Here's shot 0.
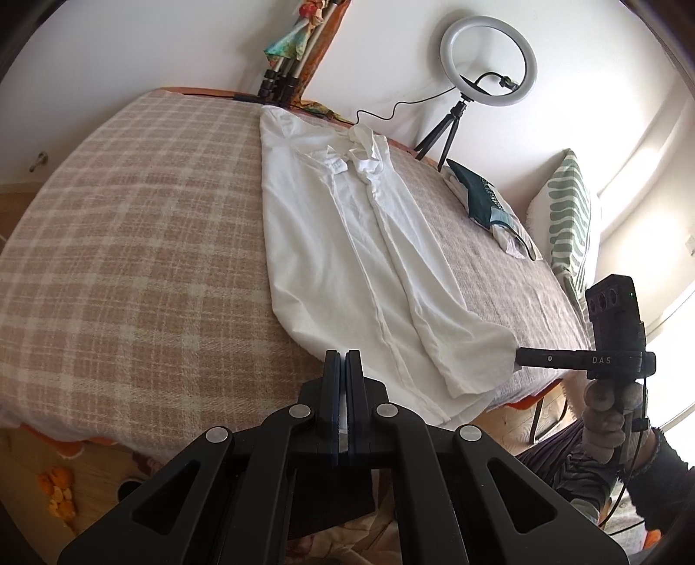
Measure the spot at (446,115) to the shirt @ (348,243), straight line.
approx. 540 mm

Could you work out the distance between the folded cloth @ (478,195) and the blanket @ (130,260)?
approx. 593 mm

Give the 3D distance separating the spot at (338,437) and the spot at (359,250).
approx. 212 mm

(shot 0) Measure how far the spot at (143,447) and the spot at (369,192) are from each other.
approx. 361 mm

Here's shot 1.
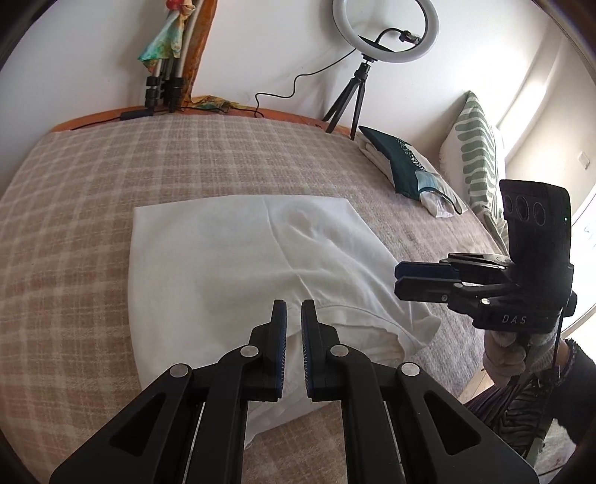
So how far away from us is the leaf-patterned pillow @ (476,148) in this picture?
approx. 623 mm

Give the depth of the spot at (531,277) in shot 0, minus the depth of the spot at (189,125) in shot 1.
204 mm

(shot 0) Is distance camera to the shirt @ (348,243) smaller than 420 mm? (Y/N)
Y

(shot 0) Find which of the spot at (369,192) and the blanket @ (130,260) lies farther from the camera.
the spot at (369,192)

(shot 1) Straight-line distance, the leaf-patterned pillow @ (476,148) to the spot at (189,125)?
approx. 961 mm

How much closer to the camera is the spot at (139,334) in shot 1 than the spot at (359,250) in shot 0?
153 mm

